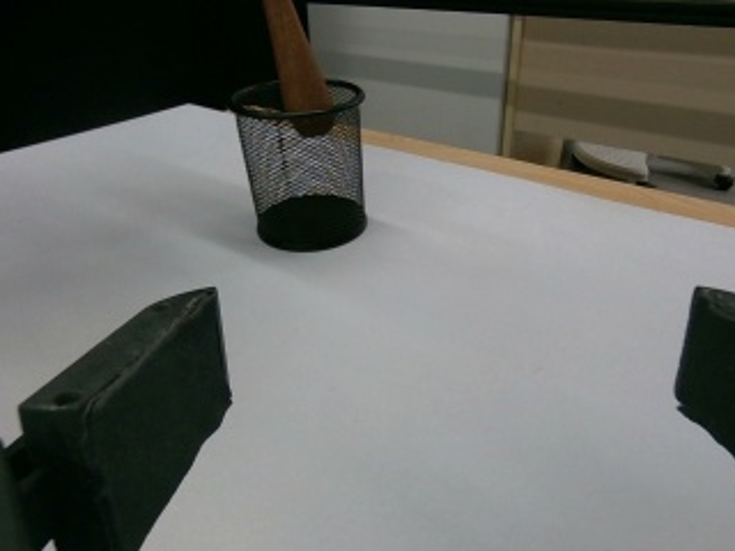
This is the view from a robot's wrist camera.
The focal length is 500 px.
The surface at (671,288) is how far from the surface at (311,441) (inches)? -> roughly 9.4in
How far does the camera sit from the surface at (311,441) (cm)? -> roughly 21.9cm
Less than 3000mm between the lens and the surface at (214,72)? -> yes
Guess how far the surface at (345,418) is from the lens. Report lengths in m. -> roughly 0.228m
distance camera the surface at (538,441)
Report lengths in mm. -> roughly 211mm
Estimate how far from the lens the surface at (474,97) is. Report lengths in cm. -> roughly 150.8cm
